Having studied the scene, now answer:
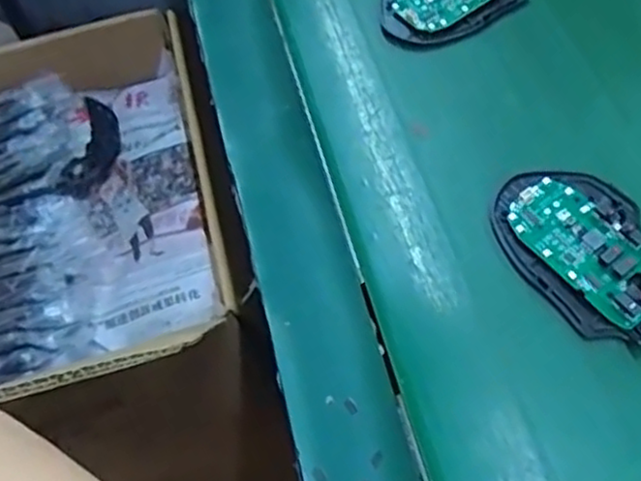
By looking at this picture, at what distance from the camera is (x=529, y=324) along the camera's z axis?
0.345 meters

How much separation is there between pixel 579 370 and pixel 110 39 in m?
0.586

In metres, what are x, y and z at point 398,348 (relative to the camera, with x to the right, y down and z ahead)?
(0.040, 0.054, 0.353)

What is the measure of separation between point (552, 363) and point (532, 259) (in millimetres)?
55

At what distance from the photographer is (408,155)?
412mm

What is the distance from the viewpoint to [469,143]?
0.407m

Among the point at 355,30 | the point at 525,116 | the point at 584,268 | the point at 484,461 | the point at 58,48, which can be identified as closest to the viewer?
the point at 484,461

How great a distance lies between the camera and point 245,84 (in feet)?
1.497

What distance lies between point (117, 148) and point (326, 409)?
0.482m

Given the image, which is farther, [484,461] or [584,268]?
[584,268]

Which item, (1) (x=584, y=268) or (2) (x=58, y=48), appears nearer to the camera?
(1) (x=584, y=268)

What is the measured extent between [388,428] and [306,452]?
4.0 cm

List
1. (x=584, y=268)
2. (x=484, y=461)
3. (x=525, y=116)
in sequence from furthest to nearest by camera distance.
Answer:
(x=525, y=116), (x=584, y=268), (x=484, y=461)

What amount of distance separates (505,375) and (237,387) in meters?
0.376

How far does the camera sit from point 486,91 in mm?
421

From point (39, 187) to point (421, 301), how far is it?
474mm

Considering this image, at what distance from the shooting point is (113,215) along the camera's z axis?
0.713 metres

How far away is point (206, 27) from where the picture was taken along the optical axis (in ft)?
1.604

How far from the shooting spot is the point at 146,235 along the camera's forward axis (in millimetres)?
668

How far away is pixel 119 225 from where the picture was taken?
702mm

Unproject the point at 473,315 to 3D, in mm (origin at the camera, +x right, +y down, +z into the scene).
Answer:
(79, 38, 355)

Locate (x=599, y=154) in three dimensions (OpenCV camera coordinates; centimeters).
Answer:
(16.3, -5.0, 39.9)
